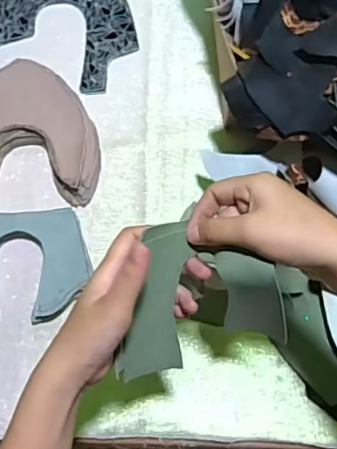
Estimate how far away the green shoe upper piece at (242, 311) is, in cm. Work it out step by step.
Opposite edges: (124, 337), (286, 336)
True size ≈ 12.0 cm
Apparent size = sqrt((286 - 124)^2 + (337 - 336)^2) = 162 px
Focal length ≈ 530 px
Depth = focal length * true size / apparent size = 530 * 12.0 / 162 = 39.3 cm
